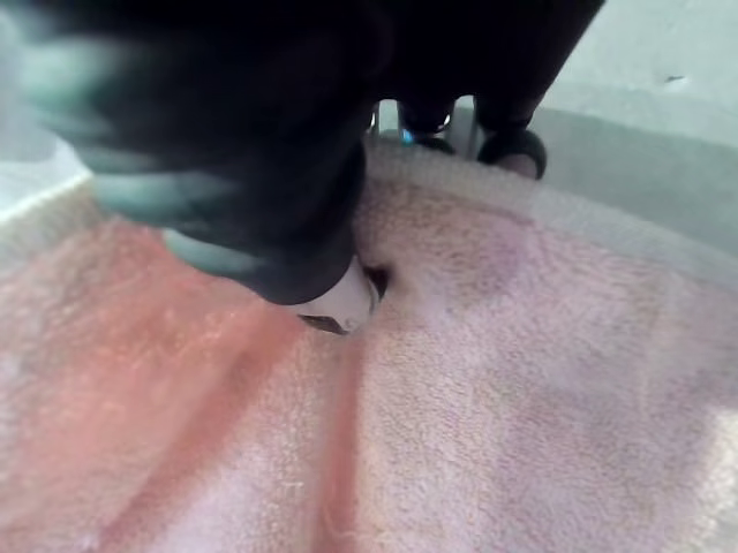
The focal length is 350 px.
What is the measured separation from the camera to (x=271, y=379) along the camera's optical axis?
0.400 ft

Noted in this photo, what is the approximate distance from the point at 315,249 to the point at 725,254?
142mm

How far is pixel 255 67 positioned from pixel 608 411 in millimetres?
149

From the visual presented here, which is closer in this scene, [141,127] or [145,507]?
[141,127]

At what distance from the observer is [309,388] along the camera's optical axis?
0.396 ft

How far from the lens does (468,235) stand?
107 millimetres

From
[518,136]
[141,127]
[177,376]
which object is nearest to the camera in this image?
[141,127]

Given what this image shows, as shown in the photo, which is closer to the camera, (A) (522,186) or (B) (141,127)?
(B) (141,127)

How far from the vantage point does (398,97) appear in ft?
0.229

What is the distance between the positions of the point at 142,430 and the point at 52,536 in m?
0.046

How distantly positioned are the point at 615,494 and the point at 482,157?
0.415 ft

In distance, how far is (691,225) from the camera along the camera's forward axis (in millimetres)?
117

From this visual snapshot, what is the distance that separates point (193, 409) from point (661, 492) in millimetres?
171

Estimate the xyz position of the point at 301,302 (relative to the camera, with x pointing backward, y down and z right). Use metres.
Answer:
(-0.086, 0.003, -0.014)

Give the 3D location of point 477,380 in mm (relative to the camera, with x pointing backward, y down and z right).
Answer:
(-118, 31, 40)

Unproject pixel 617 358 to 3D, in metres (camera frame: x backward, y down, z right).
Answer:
(-0.122, 0.024, 0.091)

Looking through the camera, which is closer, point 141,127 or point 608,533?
point 141,127

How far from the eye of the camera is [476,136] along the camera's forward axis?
4.28 inches

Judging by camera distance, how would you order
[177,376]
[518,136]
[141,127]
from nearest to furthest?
[141,127] → [518,136] → [177,376]

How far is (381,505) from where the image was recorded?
11.9cm

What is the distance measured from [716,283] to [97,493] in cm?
22.9

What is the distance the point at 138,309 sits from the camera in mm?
126

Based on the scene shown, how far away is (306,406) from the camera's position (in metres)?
0.121
